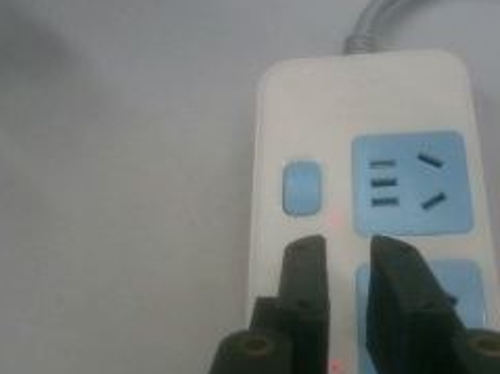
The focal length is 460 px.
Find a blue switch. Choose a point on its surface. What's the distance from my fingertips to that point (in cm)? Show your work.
Where the fingertips would meet: pixel (342, 277), depth ~ 11.2 cm
Blue switch: pixel (302, 182), depth ~ 13.9 cm
Forward = object depth - fingertip depth = 13.9 - 11.2 = 2.7 cm
Right of the fingertips ~ -1.0 cm
Down from the fingertips ~ -2.7 cm
Straight-line distance = sqrt(forward**2 + right**2 + down**2) = sqrt(2.7**2 + (-1.0)**2 + (-2.7)**2) = 3.9 cm
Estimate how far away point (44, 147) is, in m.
0.188
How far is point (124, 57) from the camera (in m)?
0.199
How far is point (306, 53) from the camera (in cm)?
19.0
